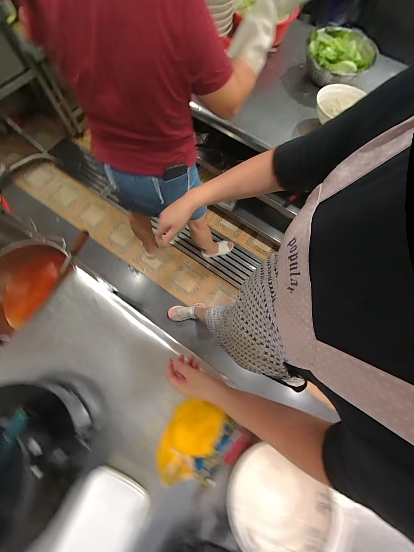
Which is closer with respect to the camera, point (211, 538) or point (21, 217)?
point (211, 538)

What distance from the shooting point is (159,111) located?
520 mm

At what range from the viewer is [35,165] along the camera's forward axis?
5.120 ft

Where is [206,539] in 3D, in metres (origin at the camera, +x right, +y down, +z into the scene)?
(-0.002, 0.608, 0.479)

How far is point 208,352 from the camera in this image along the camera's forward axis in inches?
50.38

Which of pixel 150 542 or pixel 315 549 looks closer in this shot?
pixel 315 549

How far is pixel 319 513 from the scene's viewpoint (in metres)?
0.465

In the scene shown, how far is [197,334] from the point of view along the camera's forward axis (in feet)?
4.423

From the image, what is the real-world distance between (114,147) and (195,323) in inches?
41.54

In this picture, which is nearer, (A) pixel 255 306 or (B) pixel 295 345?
(B) pixel 295 345

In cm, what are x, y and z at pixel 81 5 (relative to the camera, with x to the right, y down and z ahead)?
(-22.9, -49.6, 38.0)

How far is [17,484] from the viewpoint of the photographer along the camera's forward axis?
0.426 metres

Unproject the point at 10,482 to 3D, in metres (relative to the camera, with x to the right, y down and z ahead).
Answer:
(-0.402, 0.421, 0.423)

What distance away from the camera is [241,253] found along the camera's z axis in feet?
4.866

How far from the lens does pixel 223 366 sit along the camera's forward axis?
1227 millimetres

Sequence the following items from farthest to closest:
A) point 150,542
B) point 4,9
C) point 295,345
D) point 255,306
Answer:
1. point 4,9
2. point 150,542
3. point 255,306
4. point 295,345

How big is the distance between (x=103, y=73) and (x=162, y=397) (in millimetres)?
808

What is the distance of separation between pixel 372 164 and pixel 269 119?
0.818m

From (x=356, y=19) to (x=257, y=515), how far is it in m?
2.823

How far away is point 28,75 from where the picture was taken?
128.1 centimetres

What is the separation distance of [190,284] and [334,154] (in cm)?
116.2

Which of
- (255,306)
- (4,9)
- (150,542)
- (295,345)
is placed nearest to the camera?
(295,345)

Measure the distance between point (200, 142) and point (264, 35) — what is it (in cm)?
63.8
